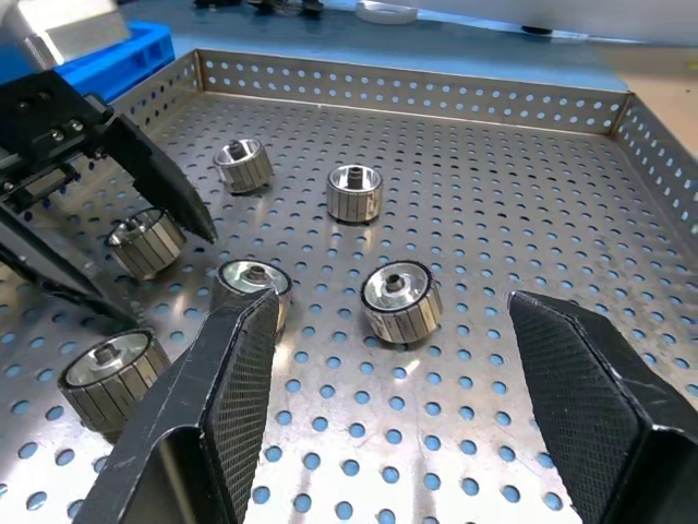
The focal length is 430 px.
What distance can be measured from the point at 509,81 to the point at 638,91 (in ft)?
0.625

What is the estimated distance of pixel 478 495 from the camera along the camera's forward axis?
15.7 centimetres

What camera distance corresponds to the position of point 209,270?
0.788 feet

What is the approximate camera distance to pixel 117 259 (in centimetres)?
22.6

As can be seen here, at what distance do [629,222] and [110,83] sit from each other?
0.389 meters

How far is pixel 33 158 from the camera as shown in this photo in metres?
0.182

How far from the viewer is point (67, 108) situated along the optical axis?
19.4 centimetres

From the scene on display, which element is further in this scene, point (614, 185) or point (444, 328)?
point (614, 185)

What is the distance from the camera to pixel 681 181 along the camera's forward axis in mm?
296

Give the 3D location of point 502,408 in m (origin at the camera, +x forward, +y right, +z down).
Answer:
(0.184, 0.070, 0.064)

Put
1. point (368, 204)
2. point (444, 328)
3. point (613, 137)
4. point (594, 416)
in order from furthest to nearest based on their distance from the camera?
point (613, 137)
point (368, 204)
point (444, 328)
point (594, 416)

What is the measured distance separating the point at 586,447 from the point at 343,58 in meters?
0.524

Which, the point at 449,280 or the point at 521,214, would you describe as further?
the point at 521,214

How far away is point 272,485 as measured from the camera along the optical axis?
0.157m

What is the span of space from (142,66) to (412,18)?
0.467 metres

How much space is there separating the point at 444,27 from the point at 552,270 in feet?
1.704

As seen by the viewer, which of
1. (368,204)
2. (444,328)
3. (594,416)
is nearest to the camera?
(594,416)

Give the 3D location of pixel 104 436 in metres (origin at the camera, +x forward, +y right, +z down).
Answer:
(0.167, -0.095, 0.069)

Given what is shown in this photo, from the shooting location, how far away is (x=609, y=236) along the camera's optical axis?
0.277 m

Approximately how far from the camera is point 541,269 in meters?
0.251

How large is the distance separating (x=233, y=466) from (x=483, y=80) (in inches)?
16.03

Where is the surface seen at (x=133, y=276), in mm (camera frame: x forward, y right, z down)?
(231, -114, 8)

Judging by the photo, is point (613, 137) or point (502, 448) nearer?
point (502, 448)
